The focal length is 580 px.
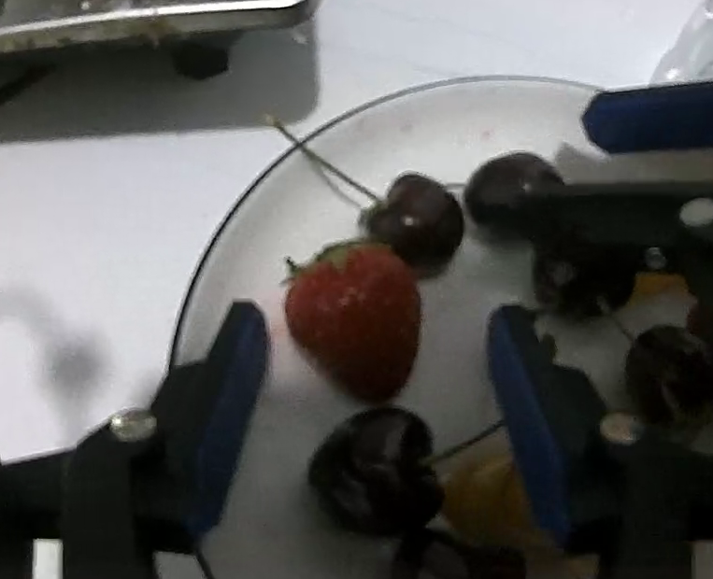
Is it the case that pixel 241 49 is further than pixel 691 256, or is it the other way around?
pixel 241 49

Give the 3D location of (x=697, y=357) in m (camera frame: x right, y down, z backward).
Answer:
(0.079, 0.019, -0.118)

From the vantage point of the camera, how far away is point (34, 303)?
6.33 inches

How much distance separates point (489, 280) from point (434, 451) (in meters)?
0.052

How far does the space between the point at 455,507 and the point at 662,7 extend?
0.919 feet

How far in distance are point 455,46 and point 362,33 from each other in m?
0.041

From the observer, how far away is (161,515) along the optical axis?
7.1 centimetres

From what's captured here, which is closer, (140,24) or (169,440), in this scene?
(169,440)

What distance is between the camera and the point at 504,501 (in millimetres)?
114

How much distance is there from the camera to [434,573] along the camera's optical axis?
102 mm

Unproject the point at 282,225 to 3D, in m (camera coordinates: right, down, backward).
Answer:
(-0.019, -0.016, -0.145)

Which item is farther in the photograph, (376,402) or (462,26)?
(462,26)

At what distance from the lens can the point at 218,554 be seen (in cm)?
10.0

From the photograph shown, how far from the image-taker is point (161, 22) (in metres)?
0.140

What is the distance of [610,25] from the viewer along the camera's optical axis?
0.241 meters

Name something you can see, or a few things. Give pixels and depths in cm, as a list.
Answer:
- strawberry (353, 317): 12.5 cm

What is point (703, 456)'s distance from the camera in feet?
0.234

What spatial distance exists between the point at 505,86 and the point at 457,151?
0.025m
